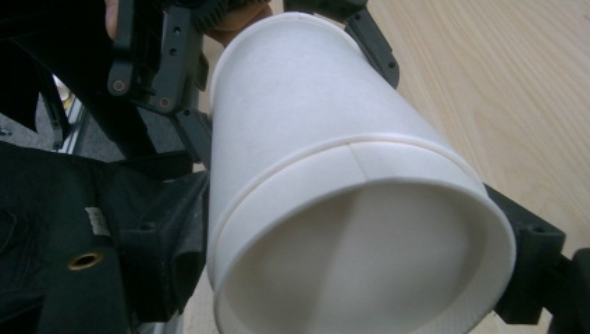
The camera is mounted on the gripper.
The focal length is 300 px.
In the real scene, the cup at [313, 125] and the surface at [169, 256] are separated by 4.2 centimetres, point to point.
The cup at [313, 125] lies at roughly 5.9 centimetres from the camera.
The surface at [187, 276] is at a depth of 7.0 centimetres.
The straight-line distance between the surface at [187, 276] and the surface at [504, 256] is 7.1 centimetres.
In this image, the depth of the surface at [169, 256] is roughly 6.6 centimetres.
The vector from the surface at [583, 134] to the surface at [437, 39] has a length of 14.5 centimetres.
